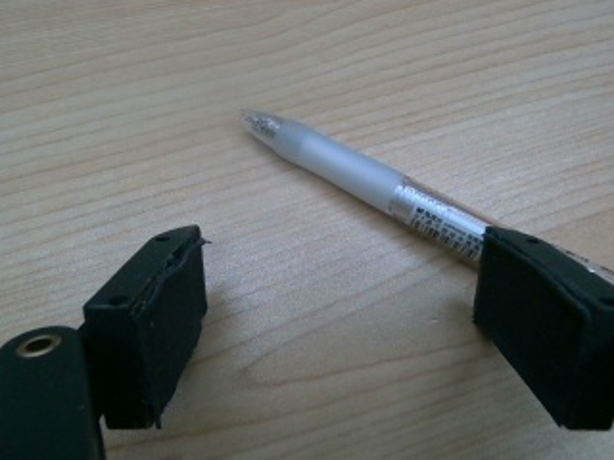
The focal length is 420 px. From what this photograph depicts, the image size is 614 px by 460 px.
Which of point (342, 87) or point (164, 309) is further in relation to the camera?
point (342, 87)

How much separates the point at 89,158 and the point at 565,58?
6.81 inches

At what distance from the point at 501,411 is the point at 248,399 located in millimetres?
60

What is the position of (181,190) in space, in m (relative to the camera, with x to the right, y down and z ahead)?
(-0.038, -0.012, 0.126)

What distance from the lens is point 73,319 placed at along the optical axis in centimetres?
10.7

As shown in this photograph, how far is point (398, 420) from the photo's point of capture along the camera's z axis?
9.6cm

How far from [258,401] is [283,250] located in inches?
1.57

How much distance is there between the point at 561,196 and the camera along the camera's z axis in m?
0.126

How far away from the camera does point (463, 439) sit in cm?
9.5

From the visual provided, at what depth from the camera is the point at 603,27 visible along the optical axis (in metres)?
0.166

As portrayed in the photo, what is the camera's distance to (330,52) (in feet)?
0.513

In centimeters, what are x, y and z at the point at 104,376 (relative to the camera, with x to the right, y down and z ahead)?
(-3.4, 2.4, 6.8)

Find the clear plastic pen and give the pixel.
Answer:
[355, 177]

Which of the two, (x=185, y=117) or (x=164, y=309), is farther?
(x=185, y=117)

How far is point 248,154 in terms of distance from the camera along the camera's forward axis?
0.133 m

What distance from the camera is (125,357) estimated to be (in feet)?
0.219

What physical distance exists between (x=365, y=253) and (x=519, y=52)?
106mm

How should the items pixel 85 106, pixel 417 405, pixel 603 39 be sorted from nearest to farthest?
pixel 417 405 < pixel 85 106 < pixel 603 39
